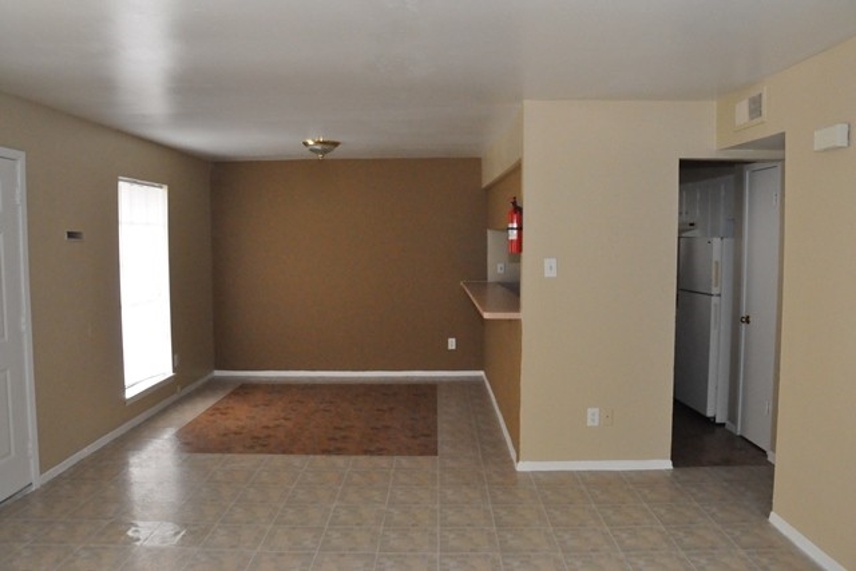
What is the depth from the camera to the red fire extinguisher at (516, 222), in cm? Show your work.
Edge pixels: (514, 196), (514, 255)
Actual size across the line of sight: about 38.0 cm
Size in pixels = 255 - 196 = 59 px
Focal length: about 650 px
Depth = focal length * actual size / size in pixels = 650 * 38.0 / 59 = 418.6 cm
